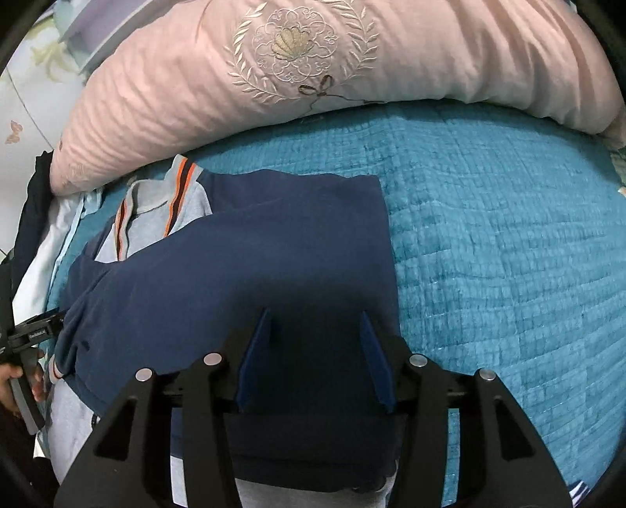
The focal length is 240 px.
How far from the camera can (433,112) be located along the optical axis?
0.195m

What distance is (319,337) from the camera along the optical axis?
0.395ft

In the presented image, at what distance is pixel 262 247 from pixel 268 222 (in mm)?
20

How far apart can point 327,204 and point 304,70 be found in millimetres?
112

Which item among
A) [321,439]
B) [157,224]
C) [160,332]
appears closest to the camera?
[321,439]

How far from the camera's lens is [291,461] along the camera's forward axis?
0.283ft

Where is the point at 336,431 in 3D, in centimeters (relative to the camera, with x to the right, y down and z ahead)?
(1.1, 8.5, 9.3)

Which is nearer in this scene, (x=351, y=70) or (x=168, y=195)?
(x=351, y=70)

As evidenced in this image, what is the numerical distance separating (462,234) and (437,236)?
18 millimetres

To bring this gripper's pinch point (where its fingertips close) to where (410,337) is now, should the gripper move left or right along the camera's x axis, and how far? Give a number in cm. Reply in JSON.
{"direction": "right", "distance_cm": 5.0}

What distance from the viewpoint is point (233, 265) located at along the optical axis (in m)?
0.150

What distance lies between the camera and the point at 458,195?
148mm

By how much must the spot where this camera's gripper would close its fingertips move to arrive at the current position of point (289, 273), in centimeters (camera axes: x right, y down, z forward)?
(-1.5, -2.6, 1.2)

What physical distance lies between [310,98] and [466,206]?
0.155 metres

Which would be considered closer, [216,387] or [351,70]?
[216,387]

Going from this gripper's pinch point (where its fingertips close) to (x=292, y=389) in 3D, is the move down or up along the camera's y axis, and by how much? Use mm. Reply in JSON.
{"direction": "down", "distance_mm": 32}

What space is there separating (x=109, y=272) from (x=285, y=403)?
206mm

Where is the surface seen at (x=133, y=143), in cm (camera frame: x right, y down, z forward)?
(-21.1, -13.1, 20.1)

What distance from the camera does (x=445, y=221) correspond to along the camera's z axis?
0.465ft

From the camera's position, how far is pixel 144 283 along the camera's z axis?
157 millimetres

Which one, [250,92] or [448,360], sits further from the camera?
[250,92]

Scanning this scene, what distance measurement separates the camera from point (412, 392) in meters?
0.064

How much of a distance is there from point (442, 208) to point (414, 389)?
0.408ft

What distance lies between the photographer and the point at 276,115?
201mm

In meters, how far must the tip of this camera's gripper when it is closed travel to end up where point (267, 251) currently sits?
0.054

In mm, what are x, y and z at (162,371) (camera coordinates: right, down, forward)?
(-99, 76, 122)

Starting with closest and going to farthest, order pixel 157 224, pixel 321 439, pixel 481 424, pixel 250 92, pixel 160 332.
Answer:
pixel 481 424 < pixel 321 439 < pixel 160 332 < pixel 250 92 < pixel 157 224
